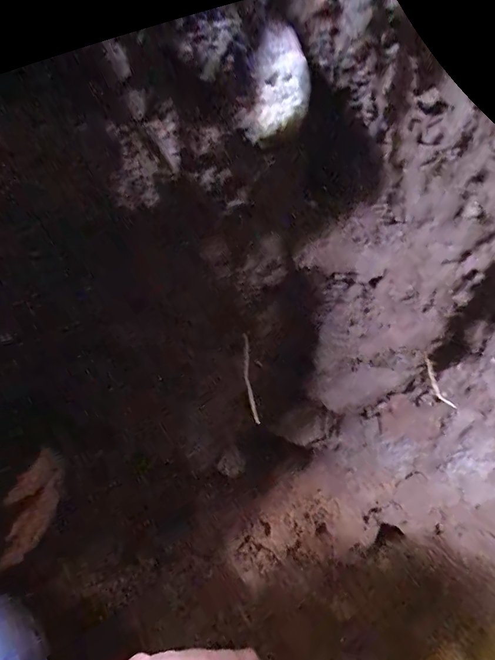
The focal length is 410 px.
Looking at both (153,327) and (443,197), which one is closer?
(443,197)

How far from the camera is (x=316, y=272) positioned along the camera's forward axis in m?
0.302

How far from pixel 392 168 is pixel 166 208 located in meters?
0.142

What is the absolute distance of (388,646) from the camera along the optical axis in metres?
0.479

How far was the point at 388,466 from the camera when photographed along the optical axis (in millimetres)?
423

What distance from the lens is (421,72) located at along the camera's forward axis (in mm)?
236

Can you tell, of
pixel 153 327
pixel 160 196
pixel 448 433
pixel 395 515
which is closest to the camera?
pixel 160 196

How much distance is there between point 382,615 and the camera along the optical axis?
48.8 cm

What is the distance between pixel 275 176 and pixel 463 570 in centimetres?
50.9

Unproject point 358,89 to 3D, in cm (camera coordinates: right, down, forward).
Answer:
(6.2, -13.5, 23.0)

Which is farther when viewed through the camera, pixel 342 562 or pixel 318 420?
pixel 342 562

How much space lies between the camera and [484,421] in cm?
38.9

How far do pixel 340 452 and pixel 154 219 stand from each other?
1.090 feet

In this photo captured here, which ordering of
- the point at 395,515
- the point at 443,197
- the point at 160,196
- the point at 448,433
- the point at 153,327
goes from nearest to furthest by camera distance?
the point at 160,196 < the point at 443,197 < the point at 153,327 < the point at 448,433 < the point at 395,515

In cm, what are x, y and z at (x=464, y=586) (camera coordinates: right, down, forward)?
(24.9, 29.5, 47.1)

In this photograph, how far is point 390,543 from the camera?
51.0cm

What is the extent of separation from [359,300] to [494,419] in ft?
0.645

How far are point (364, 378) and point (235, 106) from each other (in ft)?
0.822

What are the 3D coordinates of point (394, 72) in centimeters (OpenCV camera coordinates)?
(8.2, -14.3, 22.8)

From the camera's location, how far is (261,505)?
1.613ft

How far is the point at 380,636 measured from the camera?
48.2 centimetres

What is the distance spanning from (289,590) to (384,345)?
345 millimetres
